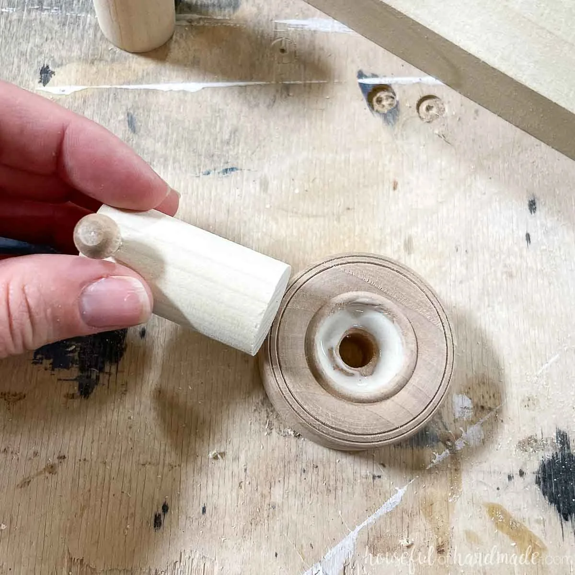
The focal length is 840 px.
Which one's further back, the drilled hole located at column 357, row 350 or the small wooden peg located at column 191, row 272?
The drilled hole
how wide would u say the wooden wheel is
Use cm.
Roughly 4.8 cm
I'd like to know the width of the small wooden peg located at column 191, row 272. Use cm.
Roughly 2.1 cm
What is the true length of the small wooden peg located at column 191, row 272, not its size in pixels? Use cm.
Roughly 4.8 cm
